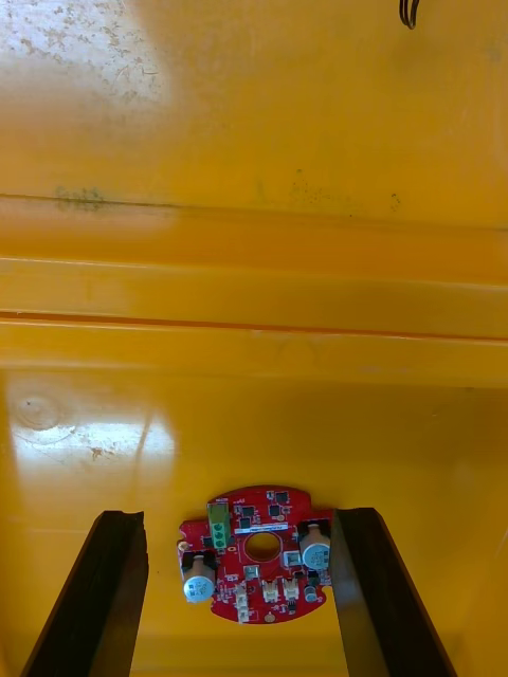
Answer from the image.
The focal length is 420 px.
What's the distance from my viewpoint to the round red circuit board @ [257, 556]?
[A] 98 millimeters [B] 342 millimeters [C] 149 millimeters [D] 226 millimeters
D

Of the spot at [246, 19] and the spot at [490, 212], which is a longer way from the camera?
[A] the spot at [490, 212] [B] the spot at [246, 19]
A

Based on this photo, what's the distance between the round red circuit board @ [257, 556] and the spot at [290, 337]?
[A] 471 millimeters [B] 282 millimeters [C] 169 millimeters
C

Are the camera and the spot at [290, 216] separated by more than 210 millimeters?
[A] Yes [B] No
B

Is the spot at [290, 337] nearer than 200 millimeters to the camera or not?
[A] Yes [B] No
A

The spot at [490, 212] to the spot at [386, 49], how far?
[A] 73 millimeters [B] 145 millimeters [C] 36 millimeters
A

